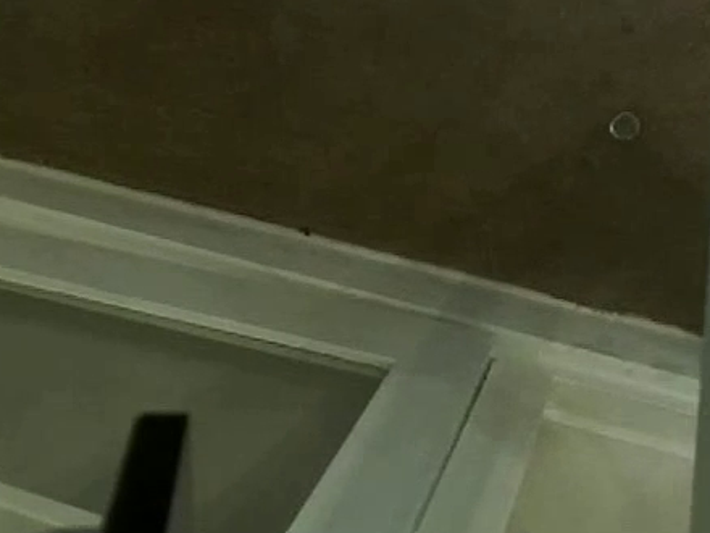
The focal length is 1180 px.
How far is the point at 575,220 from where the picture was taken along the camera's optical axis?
92.6cm

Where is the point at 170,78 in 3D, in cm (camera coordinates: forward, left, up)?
(98.1, 15.4, 15.6)

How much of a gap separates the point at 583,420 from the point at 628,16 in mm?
299

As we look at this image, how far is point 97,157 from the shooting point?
1.02 meters

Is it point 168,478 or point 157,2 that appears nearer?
point 168,478

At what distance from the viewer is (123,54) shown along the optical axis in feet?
3.24

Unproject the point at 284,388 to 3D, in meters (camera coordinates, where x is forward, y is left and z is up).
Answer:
(0.842, 0.051, -0.087)

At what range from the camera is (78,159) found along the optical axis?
1030mm

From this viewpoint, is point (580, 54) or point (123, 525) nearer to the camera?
point (123, 525)

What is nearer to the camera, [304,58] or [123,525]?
[123,525]

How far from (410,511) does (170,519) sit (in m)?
0.54

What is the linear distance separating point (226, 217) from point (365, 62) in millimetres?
179

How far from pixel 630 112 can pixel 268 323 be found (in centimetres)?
31.0

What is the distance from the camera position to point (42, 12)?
99.4 cm

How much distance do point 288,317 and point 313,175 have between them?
0.16 m

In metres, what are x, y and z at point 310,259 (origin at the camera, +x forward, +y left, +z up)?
(0.956, 0.037, 0.006)

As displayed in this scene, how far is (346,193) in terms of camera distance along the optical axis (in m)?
0.97

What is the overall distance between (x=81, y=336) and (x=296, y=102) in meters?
0.26

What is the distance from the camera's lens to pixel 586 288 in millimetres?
941

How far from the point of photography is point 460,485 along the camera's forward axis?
0.69 m

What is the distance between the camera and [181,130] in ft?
3.26
